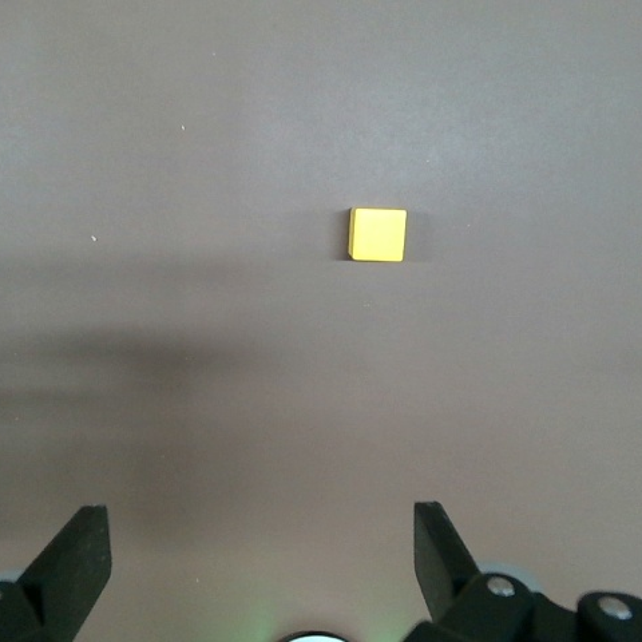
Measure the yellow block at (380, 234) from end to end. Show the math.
Actual span ≈ 5.4 cm
Edge pixels: (349, 233), (404, 235)
Span in pixels = √((404 − 349)² + (235 − 233)²) = 55 px
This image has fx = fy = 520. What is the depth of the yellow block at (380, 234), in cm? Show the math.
Depth = focal length × actual span / span in pixels = 520 × 5.4 / 55 = 51.1 cm
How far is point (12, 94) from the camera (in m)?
0.523
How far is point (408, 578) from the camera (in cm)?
65.5
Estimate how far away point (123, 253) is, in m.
0.561
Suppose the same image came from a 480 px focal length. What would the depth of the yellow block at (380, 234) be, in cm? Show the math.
Depth = focal length × actual span / span in pixels = 480 × 5.4 / 55 = 47.1 cm
